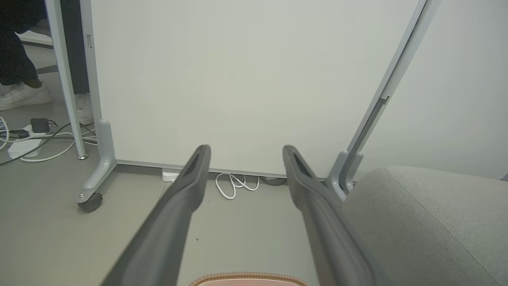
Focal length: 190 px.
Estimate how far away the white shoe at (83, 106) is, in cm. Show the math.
Actual size ≈ 16.9 cm
Edges: (82, 94), (87, 125)
Size in the image = sqrt((87 - 82)^2 + (125 - 94)^2) = 31 px
Depth = focal length * actual size / size in the image = 190 * 16.9 / 31 = 103.6 cm
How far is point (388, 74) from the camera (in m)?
0.715
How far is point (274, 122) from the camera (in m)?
0.756
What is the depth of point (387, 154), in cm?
90.9
